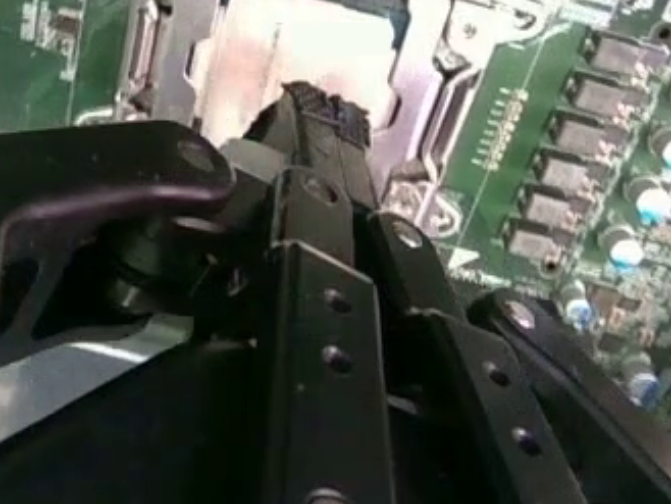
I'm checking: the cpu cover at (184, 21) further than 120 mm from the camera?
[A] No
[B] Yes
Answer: B
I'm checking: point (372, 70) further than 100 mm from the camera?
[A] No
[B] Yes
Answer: B
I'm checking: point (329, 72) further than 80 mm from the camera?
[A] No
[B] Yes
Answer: B
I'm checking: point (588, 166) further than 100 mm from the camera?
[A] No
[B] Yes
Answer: B
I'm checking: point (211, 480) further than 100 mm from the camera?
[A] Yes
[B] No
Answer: B
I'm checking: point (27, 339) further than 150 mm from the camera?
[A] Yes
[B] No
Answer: B
